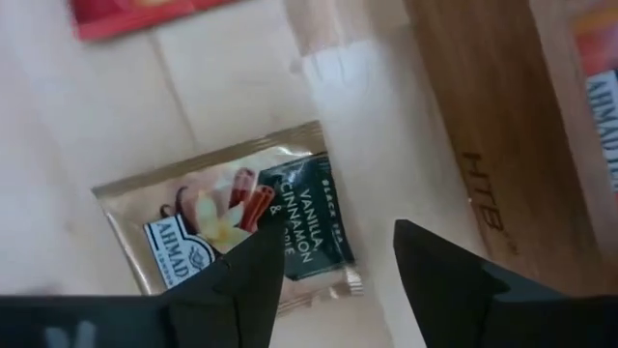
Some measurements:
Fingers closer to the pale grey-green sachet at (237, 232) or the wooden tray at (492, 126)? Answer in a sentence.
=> It would be the pale grey-green sachet.
